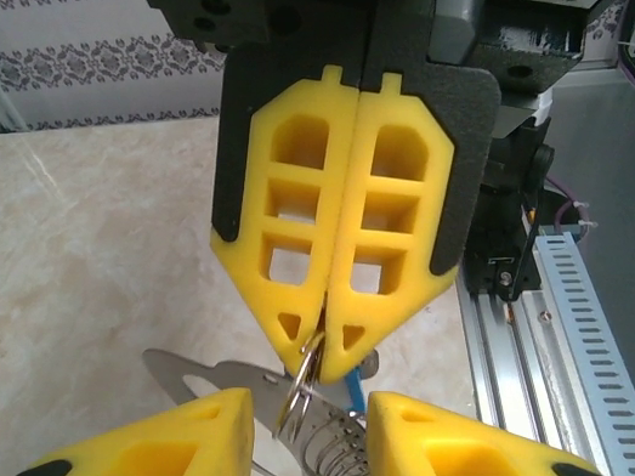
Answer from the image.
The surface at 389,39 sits 9 centimeters from the camera.
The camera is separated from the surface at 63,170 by 70 centimeters.
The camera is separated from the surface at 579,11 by 10 centimeters.
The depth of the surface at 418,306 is 10 centimeters.
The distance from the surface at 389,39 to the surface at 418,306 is 5 centimeters.
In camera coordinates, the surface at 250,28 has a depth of 11 centimeters.
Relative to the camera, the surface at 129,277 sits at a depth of 55 centimeters.
